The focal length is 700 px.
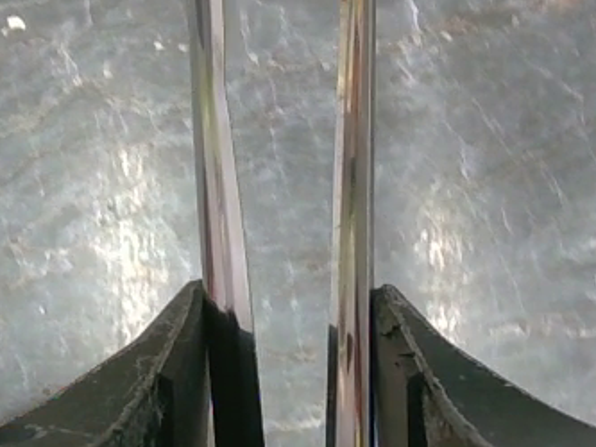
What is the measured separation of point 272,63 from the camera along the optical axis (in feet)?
0.960

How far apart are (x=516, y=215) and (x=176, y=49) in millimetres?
159

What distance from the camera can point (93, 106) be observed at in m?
0.303

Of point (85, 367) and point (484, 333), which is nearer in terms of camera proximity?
point (484, 333)

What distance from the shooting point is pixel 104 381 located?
3.71 inches

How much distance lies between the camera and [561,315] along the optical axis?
11.55 inches

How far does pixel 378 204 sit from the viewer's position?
296 mm

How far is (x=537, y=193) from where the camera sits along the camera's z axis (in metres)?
0.288

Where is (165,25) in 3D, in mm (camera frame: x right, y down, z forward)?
(-56, -84, 295)

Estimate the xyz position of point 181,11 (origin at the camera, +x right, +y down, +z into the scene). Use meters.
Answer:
(-0.049, -0.089, 0.294)

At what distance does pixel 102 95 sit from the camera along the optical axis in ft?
0.991

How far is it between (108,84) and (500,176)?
170mm

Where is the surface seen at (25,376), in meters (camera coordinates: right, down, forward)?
(-0.125, 0.070, 0.323)

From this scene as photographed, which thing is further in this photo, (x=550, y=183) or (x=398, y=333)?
(x=550, y=183)

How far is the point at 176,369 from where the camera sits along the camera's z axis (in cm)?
10.0

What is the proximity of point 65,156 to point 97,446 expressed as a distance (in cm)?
25.8

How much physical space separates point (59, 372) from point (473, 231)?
0.195 m

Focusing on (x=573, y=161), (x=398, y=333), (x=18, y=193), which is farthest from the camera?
(x=18, y=193)

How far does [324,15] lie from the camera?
0.288 meters

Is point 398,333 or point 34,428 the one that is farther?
point 398,333

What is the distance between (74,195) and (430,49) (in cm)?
16.5

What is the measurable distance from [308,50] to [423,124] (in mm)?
56

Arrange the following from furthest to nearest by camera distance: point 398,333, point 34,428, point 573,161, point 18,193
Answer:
point 18,193
point 573,161
point 398,333
point 34,428
